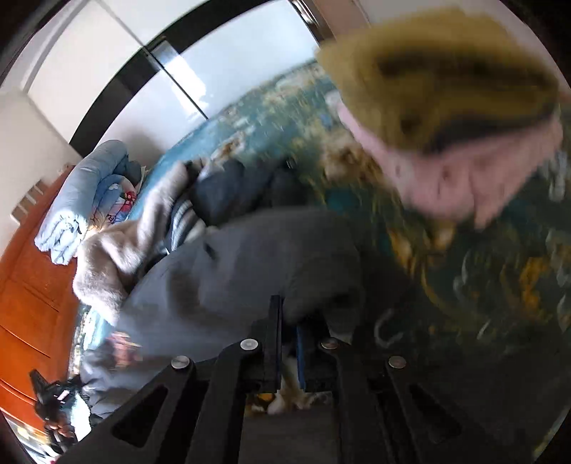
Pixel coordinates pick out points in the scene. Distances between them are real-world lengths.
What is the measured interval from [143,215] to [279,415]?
356 mm

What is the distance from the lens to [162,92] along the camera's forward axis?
1141 mm

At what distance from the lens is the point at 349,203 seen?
22.8 centimetres

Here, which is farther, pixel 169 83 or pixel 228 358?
pixel 169 83

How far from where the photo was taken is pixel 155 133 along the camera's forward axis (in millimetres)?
1336

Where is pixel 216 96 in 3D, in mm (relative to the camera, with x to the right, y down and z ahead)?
(-501, -1100, 1293)

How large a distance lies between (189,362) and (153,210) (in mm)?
322

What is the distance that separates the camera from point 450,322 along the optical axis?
11.3 cm

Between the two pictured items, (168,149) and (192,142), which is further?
(168,149)

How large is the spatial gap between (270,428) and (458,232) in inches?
8.81

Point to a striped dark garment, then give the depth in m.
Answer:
[200,211], 0.310 m

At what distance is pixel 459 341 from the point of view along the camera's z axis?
0.10 m

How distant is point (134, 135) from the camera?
1281 millimetres

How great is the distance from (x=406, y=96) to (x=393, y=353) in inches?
6.31

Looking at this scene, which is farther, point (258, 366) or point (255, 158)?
point (255, 158)

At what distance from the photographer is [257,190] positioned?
28.0 centimetres

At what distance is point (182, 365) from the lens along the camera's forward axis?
0.06 meters

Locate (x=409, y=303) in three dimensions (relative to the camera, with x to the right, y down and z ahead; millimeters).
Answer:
(93, 43, 140)
